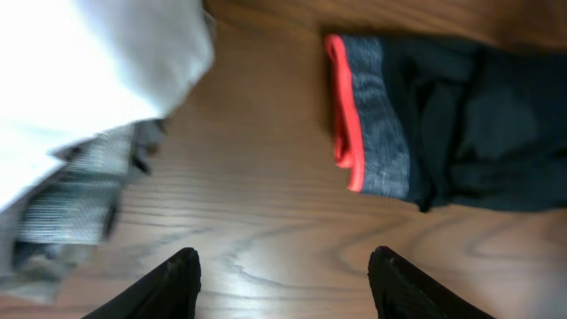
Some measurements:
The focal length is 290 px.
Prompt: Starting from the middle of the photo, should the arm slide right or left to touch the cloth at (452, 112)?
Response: right

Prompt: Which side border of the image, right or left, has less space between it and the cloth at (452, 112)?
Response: right

